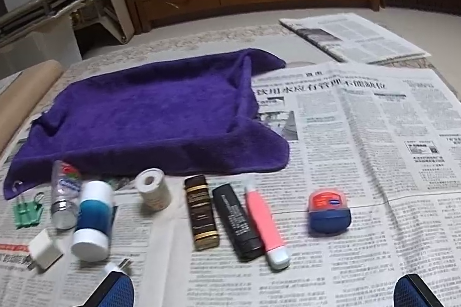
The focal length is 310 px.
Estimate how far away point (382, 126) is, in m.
0.341
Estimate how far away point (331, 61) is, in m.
0.464
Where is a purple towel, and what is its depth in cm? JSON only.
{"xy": [154, 114], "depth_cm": 39.2}
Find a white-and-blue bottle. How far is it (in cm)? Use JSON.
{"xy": [94, 221], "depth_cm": 24.6}
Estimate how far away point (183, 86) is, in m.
0.436
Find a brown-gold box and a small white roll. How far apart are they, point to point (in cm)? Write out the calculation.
Brown-gold box: pixel (201, 219), depth ≈ 26.4 cm
Small white roll: pixel (155, 189), depth ≈ 26.8 cm
Gap in the image plane ≈ 5.2 cm
Depth gap = 26.8 − 26.4 = 0.4 cm
Straight-line distance = √(gap in the image plane² + depth gap²) = √(5.2² + 0.4²) = 5.2 cm
